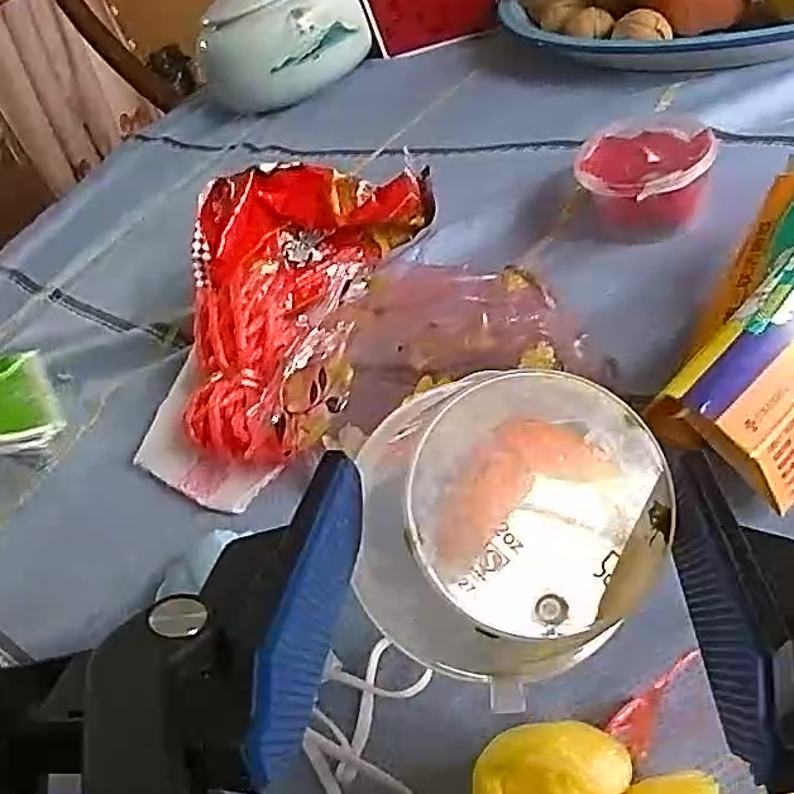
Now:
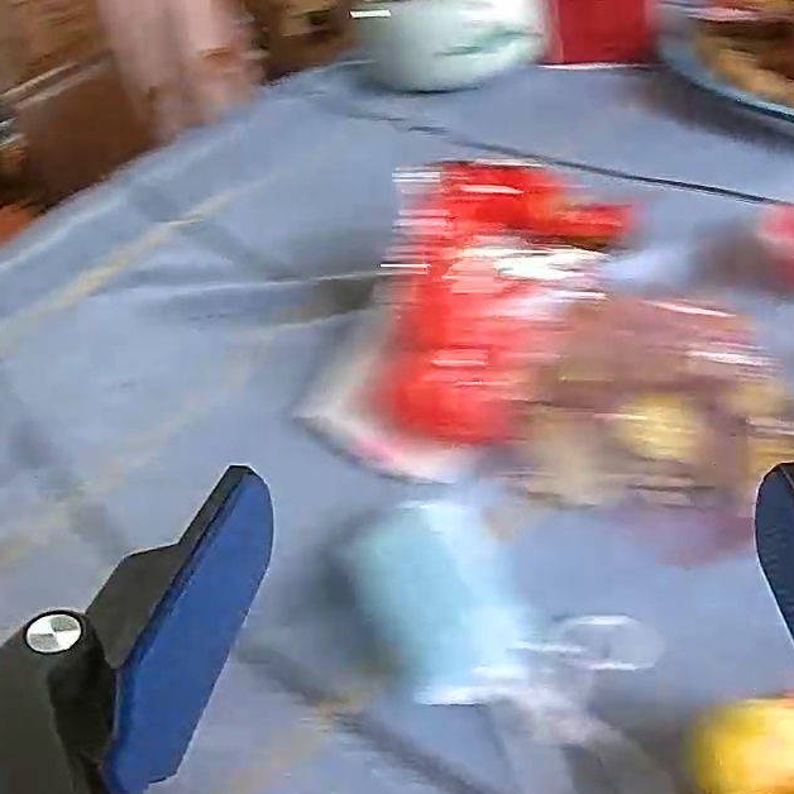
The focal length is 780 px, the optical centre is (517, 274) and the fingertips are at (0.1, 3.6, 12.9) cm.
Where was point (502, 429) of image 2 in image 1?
[290, 444]
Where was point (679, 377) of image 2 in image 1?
[470, 353]
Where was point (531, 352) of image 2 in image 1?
[314, 355]
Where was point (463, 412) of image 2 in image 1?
[248, 434]
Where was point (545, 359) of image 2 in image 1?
[328, 361]
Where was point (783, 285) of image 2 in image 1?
[607, 228]
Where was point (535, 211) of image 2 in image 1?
[322, 207]
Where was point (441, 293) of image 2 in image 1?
[227, 312]
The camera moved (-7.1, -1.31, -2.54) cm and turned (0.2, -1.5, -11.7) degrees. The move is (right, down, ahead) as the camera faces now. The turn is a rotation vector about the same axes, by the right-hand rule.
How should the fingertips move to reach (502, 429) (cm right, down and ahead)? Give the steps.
Same point in image 1: (290, 444)
Lens distortion: small
With the camera's turn undone = (290, 444) rotated by (-0.2, 1.5, 11.7) degrees = (282, 398)
Disparity in x = 282 - 502 = -220 px
Pixels from centre = 282 - 517 = -235 px
Depth = (focal length * move right - pixels from centre * move ahead) / disparity = (780 * (-7.1) - (-235) * (-2.54)) / (-220) = (-5538 - 596.9) / (-220) = -6134.9 / (-220) = 27.9 cm
Right of the camera = (x - centre x) * depth / focal length = (502 - 517) * 27.9 / 780 = -0.5 cm
Down from the camera = (y - centre y) * depth / focal length = (429 - 274) * 27.9 / 780 = 5.5 cm
Offset = (right, down, depth) - fingertips = (-0.5, 5.5, 27.9) - (0.1, 3.6, 12.9) = (-0.6, 1.9, 15.0) cm
Between the fingers? no
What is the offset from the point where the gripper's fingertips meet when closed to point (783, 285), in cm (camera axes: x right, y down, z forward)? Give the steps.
Same point in image 1: (607, 228)
Lens distortion: too large to triangulate
Depth: about 33.9 cm
Right of the camera: about 12.0 cm
Down from the camera: about 0.5 cm
Offset = (right, down, depth) - fingertips = (12.0, 0.5, 33.9) - (0.1, 3.6, 12.9) = (11.9, -3.1, 21.0) cm
Between the fingers? no
